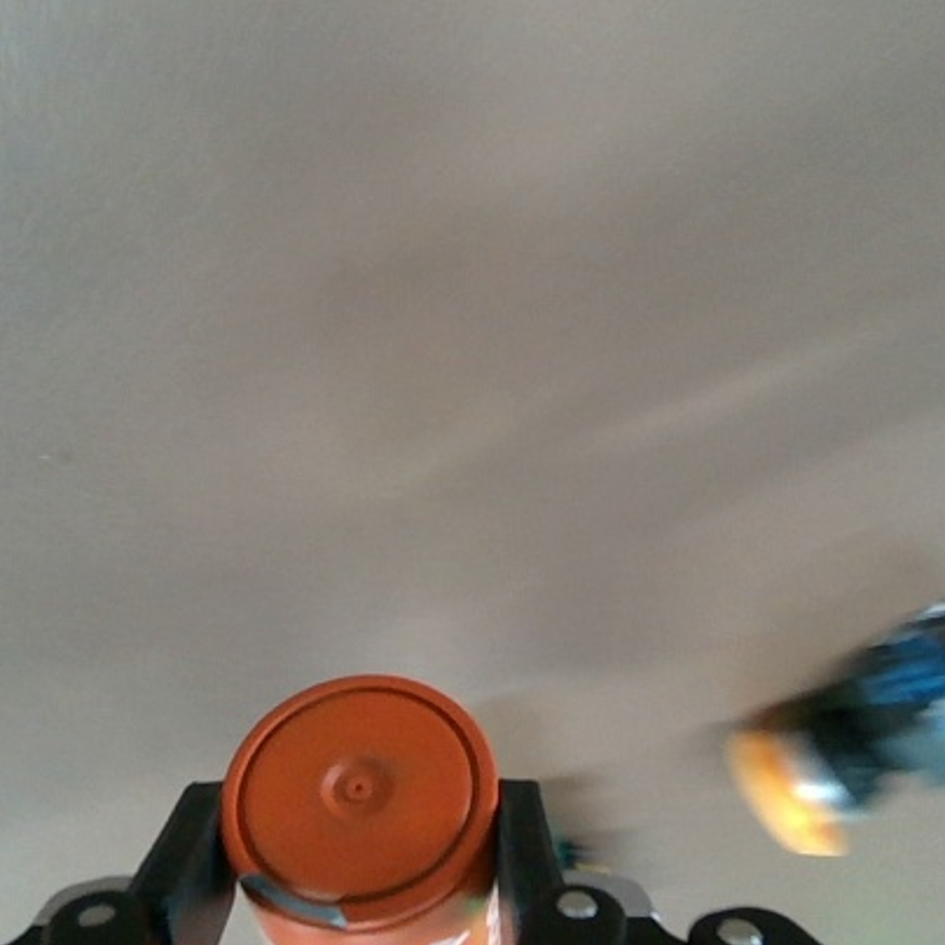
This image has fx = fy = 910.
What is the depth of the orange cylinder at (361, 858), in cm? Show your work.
Real size ≈ 4.0 cm
Edges: (233, 864), (495, 853)
Apparent size = sqrt((495 - 233)^2 + (864 - 853)^2) = 262 px
Depth = focal length * real size / apparent size = 910 * 4.0 / 262 = 13.9 cm
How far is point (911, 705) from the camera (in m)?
0.235
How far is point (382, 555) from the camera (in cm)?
22.6
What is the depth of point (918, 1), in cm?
15.3
